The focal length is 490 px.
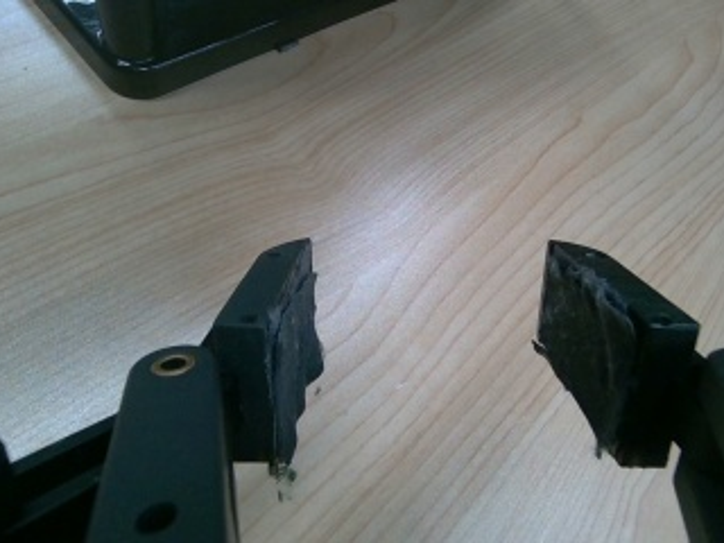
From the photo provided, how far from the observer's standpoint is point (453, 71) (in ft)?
0.745

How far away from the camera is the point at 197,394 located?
0.065 meters

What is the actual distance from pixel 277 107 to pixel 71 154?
0.237 feet

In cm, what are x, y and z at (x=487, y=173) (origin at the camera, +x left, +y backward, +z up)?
(-5.3, -20.7, 4.2)

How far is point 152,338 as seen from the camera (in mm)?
143

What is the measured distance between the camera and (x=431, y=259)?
7.11 inches

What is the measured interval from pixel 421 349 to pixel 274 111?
10.5 centimetres

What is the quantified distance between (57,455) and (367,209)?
133mm

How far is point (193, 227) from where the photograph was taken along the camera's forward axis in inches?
6.30

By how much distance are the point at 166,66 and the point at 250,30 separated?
3.6 centimetres

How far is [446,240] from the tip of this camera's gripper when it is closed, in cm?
7.8

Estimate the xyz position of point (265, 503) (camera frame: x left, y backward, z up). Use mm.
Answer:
(26, -133, -63)

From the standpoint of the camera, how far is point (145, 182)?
16.2 cm

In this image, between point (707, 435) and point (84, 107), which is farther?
point (84, 107)

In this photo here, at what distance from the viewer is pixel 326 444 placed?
0.144 m

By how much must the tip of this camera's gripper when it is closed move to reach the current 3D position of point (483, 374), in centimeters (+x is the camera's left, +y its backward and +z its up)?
(-2.7, -5.6, -3.3)

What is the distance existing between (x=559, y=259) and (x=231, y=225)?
108mm

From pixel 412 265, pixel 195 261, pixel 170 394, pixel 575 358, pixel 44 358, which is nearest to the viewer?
pixel 170 394

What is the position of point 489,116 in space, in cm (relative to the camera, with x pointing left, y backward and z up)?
(-5.8, -22.1, 7.1)

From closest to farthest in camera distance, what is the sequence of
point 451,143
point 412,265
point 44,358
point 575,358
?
point 575,358 < point 44,358 < point 412,265 < point 451,143

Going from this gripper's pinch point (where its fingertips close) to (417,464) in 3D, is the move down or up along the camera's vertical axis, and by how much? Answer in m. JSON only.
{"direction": "down", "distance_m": 0.057}

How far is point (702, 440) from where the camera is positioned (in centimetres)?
6.7

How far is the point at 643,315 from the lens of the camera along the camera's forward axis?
71 millimetres

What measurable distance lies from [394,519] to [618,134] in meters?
0.213

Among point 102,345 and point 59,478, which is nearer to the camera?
point 59,478

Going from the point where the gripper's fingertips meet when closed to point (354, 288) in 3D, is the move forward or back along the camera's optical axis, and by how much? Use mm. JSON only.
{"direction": "forward", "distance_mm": 56}

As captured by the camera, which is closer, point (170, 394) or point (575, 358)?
point (170, 394)
